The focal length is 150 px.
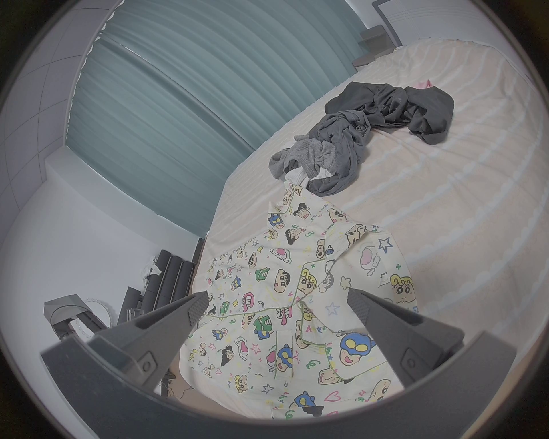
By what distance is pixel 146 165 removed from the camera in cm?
135.5

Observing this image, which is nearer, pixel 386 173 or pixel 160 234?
pixel 386 173

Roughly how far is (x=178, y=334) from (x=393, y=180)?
37.3 centimetres

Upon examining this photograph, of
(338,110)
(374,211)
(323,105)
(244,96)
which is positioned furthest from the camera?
(244,96)

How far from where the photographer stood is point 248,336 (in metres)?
0.275

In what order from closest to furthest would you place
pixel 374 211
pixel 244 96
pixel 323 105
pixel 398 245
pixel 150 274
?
pixel 398 245 → pixel 374 211 → pixel 323 105 → pixel 244 96 → pixel 150 274

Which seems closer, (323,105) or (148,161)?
(323,105)

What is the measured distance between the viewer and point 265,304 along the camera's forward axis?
0.303 m

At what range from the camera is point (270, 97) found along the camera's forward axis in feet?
3.536

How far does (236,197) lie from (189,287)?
65.84 inches

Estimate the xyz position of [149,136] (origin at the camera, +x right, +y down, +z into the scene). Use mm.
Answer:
(-1316, -875, 1142)

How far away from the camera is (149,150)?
124.7 cm

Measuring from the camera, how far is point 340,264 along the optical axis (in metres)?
0.233

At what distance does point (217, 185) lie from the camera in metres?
1.700

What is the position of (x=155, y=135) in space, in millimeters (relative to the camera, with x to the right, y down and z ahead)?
(-1239, -878, 1150)

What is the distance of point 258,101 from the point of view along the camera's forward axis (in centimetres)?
109.3

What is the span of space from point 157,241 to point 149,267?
14.62 inches

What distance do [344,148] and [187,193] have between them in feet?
6.304

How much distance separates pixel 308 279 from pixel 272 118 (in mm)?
1418

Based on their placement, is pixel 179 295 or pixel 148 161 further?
pixel 179 295

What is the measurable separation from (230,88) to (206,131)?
0.457 m

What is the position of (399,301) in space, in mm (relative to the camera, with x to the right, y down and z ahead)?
(170, 111, 147)

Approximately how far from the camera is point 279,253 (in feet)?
1.176
